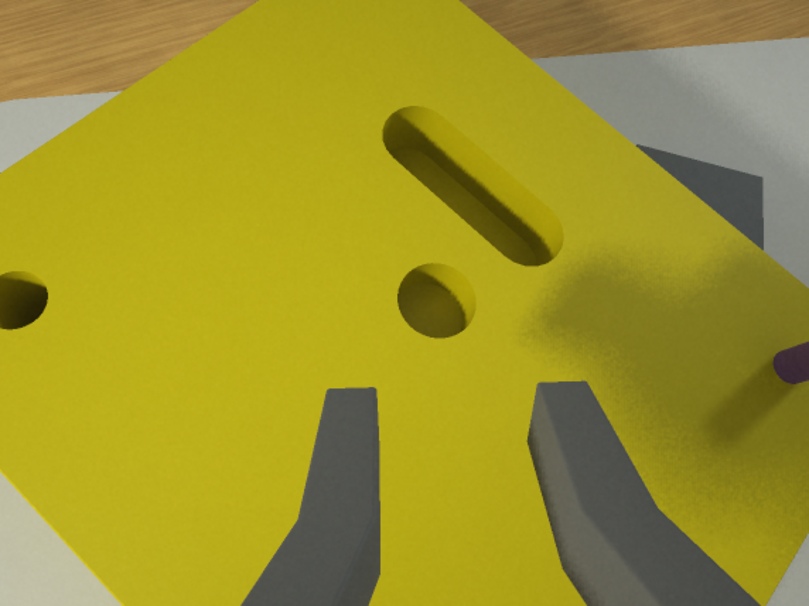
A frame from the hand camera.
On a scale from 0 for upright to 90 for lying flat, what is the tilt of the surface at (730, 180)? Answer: Roughly 90 deg.
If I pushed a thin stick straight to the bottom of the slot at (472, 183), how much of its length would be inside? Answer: Roughly 20 mm.
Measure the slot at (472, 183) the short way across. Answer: Roughly 20 mm.
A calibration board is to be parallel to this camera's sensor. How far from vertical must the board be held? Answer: Roughly 68 deg.
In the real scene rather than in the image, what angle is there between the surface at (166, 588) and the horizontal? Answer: Roughly 0 deg.
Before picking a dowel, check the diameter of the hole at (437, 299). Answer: Roughly 20 mm.
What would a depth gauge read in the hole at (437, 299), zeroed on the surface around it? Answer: Roughly 14 mm.
